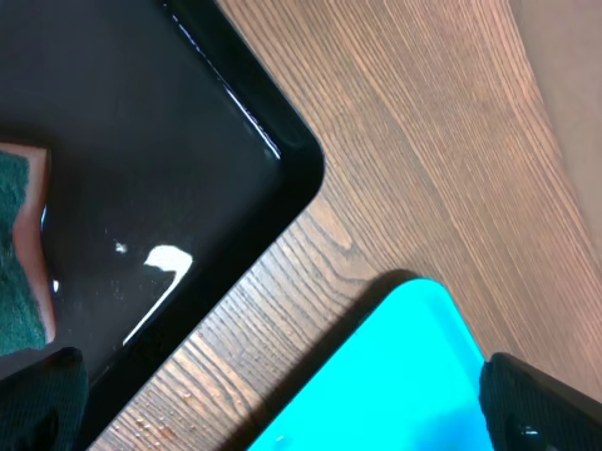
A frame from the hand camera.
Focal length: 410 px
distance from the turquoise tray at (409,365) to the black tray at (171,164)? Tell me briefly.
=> Around 25.3 cm, point to point.
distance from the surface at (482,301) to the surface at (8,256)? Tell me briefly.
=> Around 37.2 cm, point to point.
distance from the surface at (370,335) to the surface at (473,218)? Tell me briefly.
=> Around 14.4 cm, point to point.
